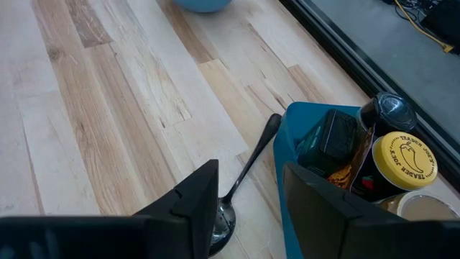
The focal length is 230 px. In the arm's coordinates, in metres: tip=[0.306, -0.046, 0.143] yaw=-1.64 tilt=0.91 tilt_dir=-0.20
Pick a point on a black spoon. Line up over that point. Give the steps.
Black spoon: pixel (226, 216)
Going straight down, the gripper lands at: (216, 225)
Offset right in the image ≈ 0.008 m
Offset up in the image ≈ 0.006 m
Image right, in the arm's axes = (cos(yaw), sin(yaw)) = (cos(-1.64), sin(-1.64)) = (-0.069, -0.998)
Image up, in the arm's axes = (-sin(yaw), cos(yaw)) = (0.998, -0.069)
Move = offset right × image right + offset up × image up = 0.008 × (-0.069, -0.998) + 0.006 × (0.998, -0.069) = (0.005, -0.008) m
New position = tip + move = (0.306, -0.046) + (0.005, -0.008) = (0.311, -0.054) m
Length of the move = √(0.005² + (-0.008)²) = 0.009 m
Already lined up (within 0.02 m)? 0.009 < 0.02, so yes
